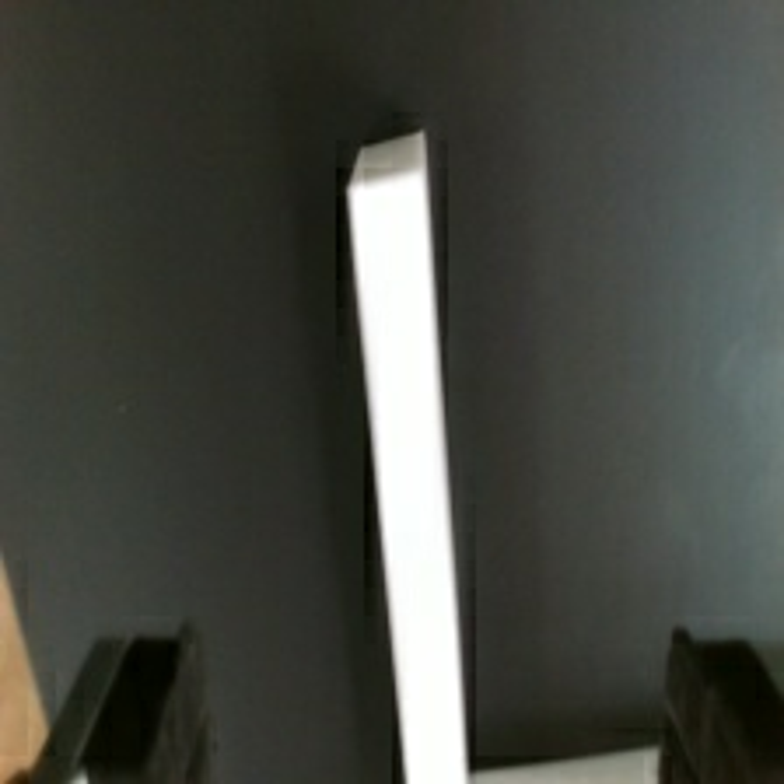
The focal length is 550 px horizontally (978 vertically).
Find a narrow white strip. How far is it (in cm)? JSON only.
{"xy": [386, 190], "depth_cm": 15.1}
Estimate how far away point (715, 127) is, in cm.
17.0
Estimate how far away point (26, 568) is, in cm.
22.2
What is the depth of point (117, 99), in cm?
17.8
